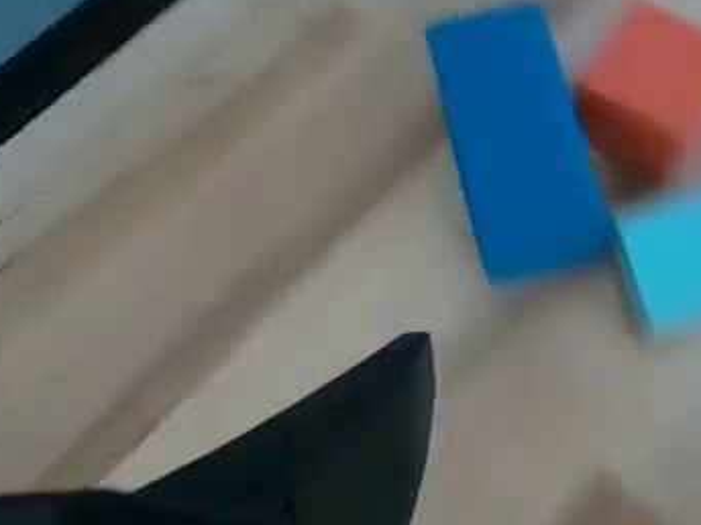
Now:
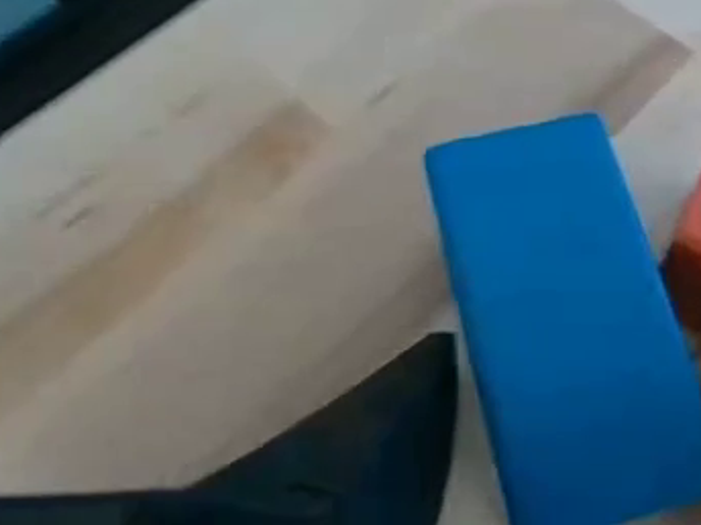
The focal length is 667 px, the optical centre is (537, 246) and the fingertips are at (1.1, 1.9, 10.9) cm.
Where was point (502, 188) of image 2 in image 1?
[475, 53]
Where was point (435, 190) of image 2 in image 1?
[431, 56]
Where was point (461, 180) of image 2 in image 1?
[451, 48]
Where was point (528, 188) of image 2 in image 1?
[493, 52]
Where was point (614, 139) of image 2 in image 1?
[555, 22]
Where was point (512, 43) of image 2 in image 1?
out of view
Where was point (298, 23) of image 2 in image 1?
out of view
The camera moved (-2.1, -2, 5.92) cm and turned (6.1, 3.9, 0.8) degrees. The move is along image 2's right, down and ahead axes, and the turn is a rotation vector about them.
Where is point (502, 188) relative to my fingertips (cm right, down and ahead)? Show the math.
In image 1: (475, 53)
Lens distortion: small
Corrected for the turn = (475, 53) rotated by (-6.1, -3.9, -0.8) degrees = (429, 128)
Parallax in x = 429 − 502 = -73 px
Pixels from centre = 429 − 537 = -108 px
Depth = (focal length × move right − pixels from centre × move ahead) ÷ parallax = (667 × (-2.1) − (-108) × 5.92) ÷ (-73) = (-1400.7 − (-639.36)) ÷ (-73) = -761.34 ÷ (-73) = 10.4 cm
Right of the camera = (x − centre x) × depth ÷ focal length = (502 − 537) × 10.4 ÷ 667 = -0.5 cm
Down from the camera = (y − centre y) × depth ÷ focal length = (188 − 246) × 10.4 ÷ 667 = -0.9 cm
Offset = (right, down, depth) − fingertips = (-0.5, -0.9, 10.4) − (1.1, 1.9, 10.9) = (-1.6, -2.8, -0.5) cm
Is that point where the fingertips would close? no
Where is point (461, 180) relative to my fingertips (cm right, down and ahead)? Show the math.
In image 1: (451, 48)
Lens distortion: small
Corrected for the turn = (451, 48) rotated by (-6.1, -3.9, -0.8) degrees = (405, 123)
Parallax in y = 123 − 180 = -57 px
Pixels from centre = 123 − 246 = -123 px
Depth = (focal length × move down − pixels from centre × move ahead) ÷ parallax = (667 × (-2) − (-123) × 5.92) ÷ (-57) = (-1334 − (-728.16)) ÷ (-57) = -605.84 ÷ (-57) = 10.6 cm
Right of the camera = (x − centre x) × depth ÷ focal length = (461 − 537) × 10.6 ÷ 667 = -1.2 cm
Down from the camera = (y − centre y) × depth ÷ focal length = (180 − 246) × 10.6 ÷ 667 = -1.0 cm
Offset = (right, down, depth) − fingertips = (-1.2, -1.0, 10.6) − (1.1, 1.9, 10.9) = (-2.3, -2.9, -0.3) cm
Is that point where the fingertips would close? no
